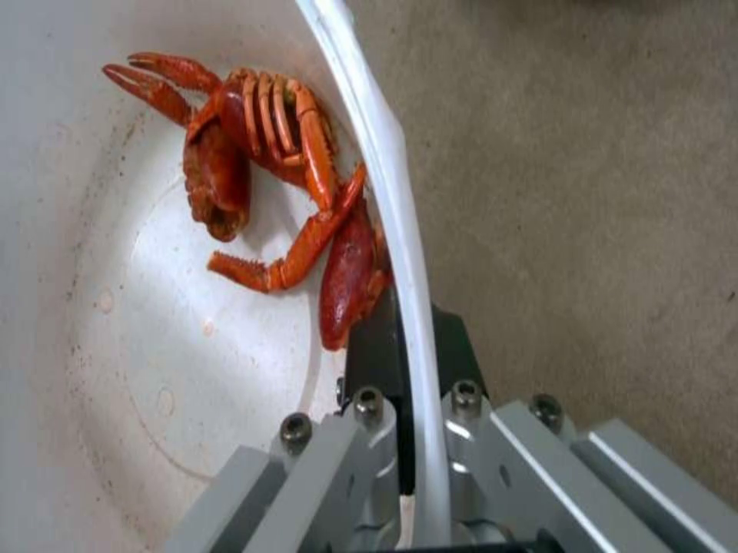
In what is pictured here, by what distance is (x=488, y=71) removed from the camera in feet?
2.29

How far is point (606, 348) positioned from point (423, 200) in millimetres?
396

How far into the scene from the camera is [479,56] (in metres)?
0.71

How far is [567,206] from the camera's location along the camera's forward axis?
2.090ft

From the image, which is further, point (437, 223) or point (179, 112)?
point (437, 223)

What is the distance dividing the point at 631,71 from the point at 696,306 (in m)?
0.28

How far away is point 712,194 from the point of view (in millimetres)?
536

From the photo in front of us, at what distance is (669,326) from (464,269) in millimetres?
335

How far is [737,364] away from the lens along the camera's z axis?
0.54 meters

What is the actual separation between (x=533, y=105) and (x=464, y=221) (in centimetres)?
19.8

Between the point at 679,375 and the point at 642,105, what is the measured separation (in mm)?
318

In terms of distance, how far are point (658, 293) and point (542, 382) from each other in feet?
0.69

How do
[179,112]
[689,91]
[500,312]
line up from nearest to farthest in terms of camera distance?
[179,112] < [689,91] < [500,312]

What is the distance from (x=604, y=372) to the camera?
24.69 inches

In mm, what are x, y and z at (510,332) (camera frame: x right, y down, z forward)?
(268, 80, 712)

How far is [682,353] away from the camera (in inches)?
22.39

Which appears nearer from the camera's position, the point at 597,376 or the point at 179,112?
the point at 179,112

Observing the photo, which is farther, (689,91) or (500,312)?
(500,312)

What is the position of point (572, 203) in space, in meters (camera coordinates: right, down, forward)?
(0.345, -0.092, 0.633)

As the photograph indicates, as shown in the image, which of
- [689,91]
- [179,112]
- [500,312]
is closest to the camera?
[179,112]

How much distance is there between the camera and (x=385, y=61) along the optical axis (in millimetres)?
831

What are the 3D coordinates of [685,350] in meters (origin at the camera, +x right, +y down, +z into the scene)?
(0.483, 0.085, 0.567)

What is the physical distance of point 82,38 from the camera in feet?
0.56
